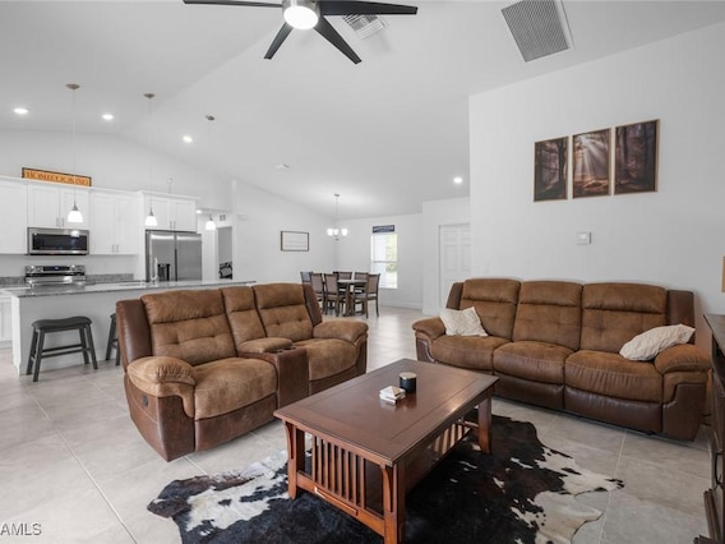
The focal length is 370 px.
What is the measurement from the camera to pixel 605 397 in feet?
8.56

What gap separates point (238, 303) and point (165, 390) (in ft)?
3.87

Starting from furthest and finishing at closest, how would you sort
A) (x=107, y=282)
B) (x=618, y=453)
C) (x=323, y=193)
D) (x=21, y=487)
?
(x=323, y=193) > (x=107, y=282) > (x=618, y=453) > (x=21, y=487)

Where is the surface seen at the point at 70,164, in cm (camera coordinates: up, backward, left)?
(175, -593, 473)

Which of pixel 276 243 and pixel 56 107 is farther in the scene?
pixel 276 243

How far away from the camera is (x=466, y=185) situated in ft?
22.1

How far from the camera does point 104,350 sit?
455cm

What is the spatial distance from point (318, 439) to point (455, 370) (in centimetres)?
109

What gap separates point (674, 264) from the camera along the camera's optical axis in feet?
10.2

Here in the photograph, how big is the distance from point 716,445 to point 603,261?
223 centimetres

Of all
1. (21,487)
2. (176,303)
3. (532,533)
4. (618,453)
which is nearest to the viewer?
(532,533)

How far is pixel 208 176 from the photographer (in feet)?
25.5

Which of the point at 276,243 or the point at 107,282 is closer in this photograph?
the point at 107,282

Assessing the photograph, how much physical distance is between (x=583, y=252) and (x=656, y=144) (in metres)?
1.05

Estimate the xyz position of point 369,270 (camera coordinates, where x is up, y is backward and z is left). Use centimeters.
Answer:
(5, -979, -18)

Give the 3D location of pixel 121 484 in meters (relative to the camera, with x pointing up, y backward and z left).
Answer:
(-1.16, -2.00, 1.32)

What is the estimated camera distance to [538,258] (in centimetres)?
383

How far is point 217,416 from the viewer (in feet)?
7.61

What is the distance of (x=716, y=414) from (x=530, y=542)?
0.96 m

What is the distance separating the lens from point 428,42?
10.8 ft

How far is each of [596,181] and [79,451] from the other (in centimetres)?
461

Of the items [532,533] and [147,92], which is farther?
[147,92]

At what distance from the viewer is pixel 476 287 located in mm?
3899
